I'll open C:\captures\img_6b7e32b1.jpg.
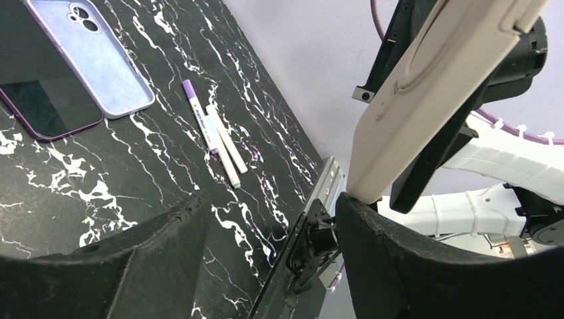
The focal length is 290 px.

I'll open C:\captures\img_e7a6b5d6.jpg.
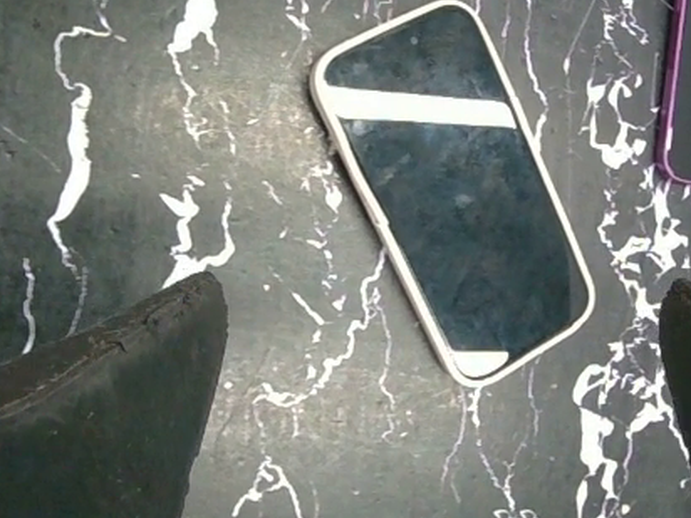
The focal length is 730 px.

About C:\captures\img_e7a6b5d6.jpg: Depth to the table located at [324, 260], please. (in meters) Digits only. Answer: 0.292
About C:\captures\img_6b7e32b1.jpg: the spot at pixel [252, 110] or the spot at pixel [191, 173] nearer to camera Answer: spot at pixel [191, 173]
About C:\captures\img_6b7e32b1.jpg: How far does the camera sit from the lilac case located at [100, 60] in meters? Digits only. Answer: 0.342
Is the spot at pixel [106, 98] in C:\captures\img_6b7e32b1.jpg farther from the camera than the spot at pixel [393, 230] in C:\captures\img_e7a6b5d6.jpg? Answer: yep
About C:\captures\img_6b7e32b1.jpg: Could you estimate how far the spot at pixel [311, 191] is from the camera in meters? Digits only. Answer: 0.640
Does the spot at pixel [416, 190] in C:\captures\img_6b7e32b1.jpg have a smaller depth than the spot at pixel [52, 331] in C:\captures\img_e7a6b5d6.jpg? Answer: yep
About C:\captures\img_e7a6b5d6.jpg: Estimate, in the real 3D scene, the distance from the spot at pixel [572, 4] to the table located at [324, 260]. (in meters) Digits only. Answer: 0.159
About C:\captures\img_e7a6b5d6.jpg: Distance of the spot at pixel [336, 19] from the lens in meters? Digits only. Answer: 0.283
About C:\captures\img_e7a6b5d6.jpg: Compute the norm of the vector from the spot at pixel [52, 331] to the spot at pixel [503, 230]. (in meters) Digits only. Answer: 0.173
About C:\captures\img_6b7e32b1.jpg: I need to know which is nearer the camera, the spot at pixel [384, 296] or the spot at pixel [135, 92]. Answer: spot at pixel [384, 296]
